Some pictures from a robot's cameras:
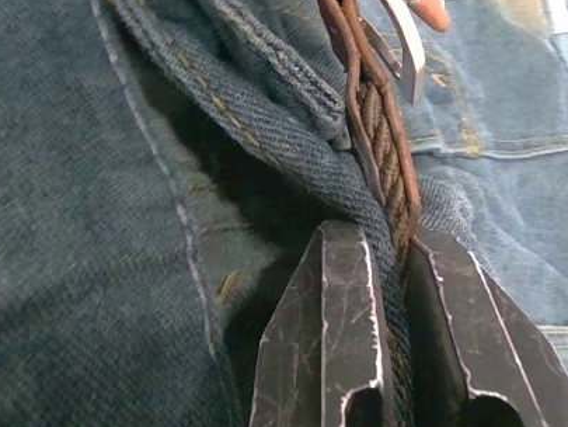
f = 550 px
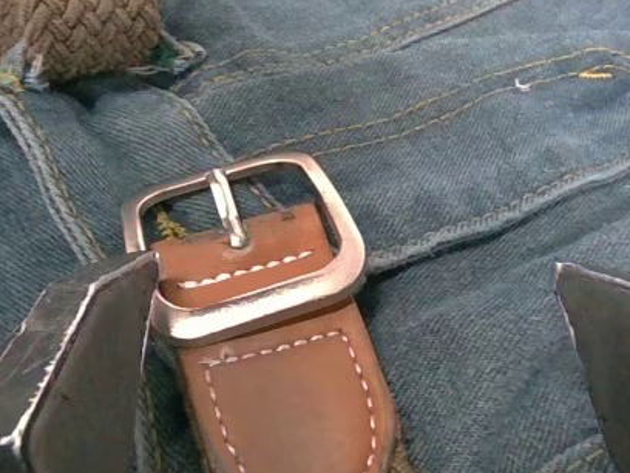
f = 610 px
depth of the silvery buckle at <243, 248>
Approximately 0.11 m
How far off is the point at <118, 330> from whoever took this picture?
Approximately 0.08 m
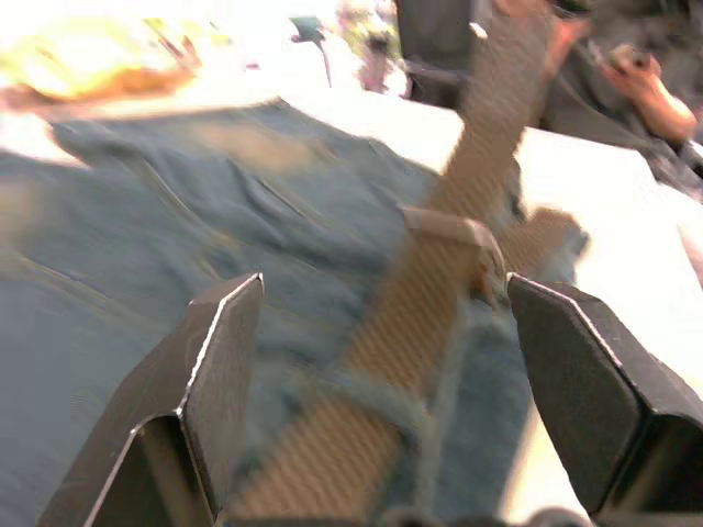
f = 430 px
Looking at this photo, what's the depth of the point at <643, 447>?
Approximately 0.06 m
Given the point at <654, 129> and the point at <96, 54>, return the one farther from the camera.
The point at <654, 129>
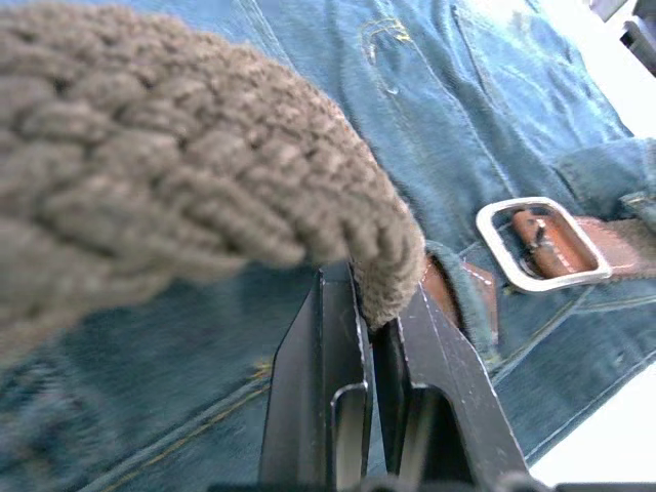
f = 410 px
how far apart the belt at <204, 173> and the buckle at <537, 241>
Approximately 0.16 m
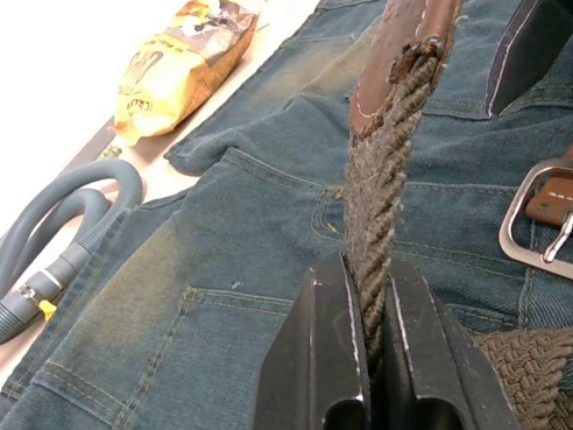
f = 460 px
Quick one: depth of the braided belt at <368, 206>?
Approximately 0.07 m
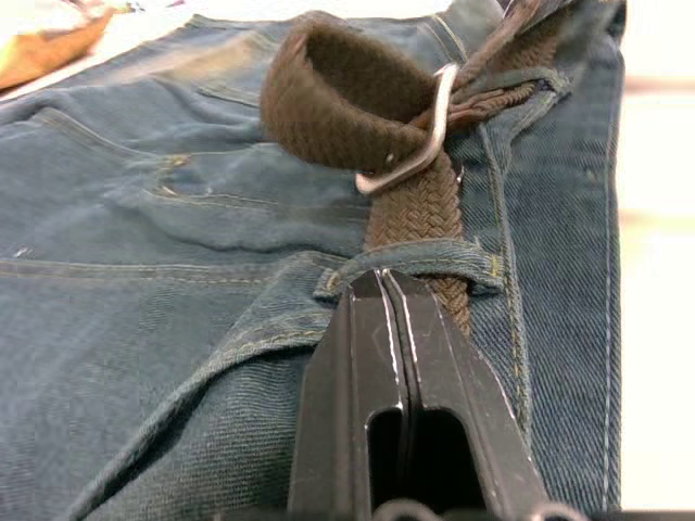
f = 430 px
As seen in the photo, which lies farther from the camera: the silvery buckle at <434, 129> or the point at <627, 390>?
The silvery buckle at <434, 129>
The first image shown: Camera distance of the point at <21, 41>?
Approximately 0.08 m
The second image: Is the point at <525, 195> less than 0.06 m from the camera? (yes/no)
No
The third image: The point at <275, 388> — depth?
Approximately 0.20 m
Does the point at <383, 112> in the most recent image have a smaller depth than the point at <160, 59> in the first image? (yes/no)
No
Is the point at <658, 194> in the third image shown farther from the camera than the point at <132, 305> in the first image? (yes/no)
Yes
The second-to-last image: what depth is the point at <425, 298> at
Approximately 0.07 m
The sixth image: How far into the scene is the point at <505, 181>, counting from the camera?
Approximately 0.14 m
